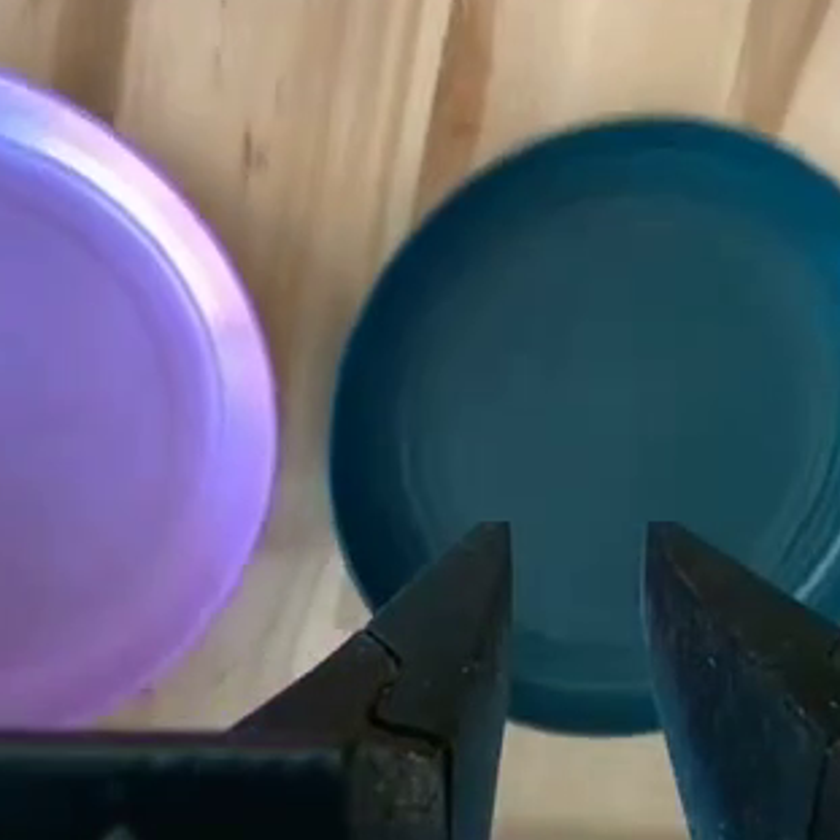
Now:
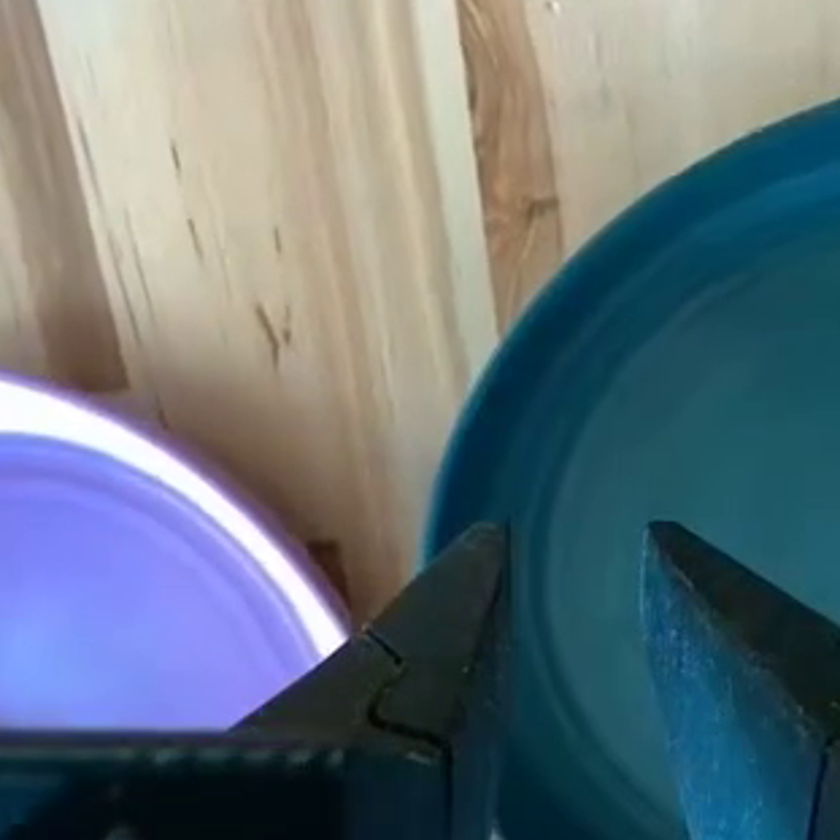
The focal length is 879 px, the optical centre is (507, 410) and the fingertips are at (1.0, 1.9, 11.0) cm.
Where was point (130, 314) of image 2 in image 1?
[138, 101]
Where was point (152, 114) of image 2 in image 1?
out of view
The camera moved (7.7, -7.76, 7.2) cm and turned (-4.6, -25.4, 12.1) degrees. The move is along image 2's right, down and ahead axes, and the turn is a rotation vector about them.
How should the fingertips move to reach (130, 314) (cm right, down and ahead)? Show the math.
Match in image 1: (138, 101)
Lens distortion: small
Corrected for the turn = (138, 101) rotated by (4.6, 25.4, -12.1) degrees = (482, 92)
Parallax in x = 482 − 130 = 352 px
Pixels from centre = 482 − 507 = -25 px
Depth = (focal length × move right − pixels from centre × move ahead) / parallax = (879 × 7.7 − (-25) × 7.2) / 352 = (6768.3 − (-180)) / 352 = 6948.3 / 352 = 19.7 cm
Right of the camera = (x − centre x) × depth / focal length = (130 − 507) × 19.7 / 879 = -8.4 cm
Down from the camera = (y − centre y) × depth / focal length = (314 − 410) × 19.7 / 879 = -2.2 cm
Offset = (right, down, depth) − fingertips = (-8.4, -2.2, 19.7) − (1.0, 1.9, 11.0) = (-9.4, -4.1, 8.7) cm
Between the fingers? no
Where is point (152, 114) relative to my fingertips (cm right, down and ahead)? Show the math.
Match in image 1: out of view, so can't triangulate
Depth ≈ 18.4 cm
Right of the camera = (x − centre x) × depth / focal length = (152 − 507) × 18.4 / 879 = -7.4 cm
Down from the camera = (y − centre y) × depth / focal length = (114 − 410) × 18.4 / 879 = -6.2 cm
Offset = (right, down, depth) − fingertips = (-7.4, -6.2, 18.4) − (1.0, 1.9, 11.0) = (-8.4, -8.1, 7.4) cm
Between the fingers? no
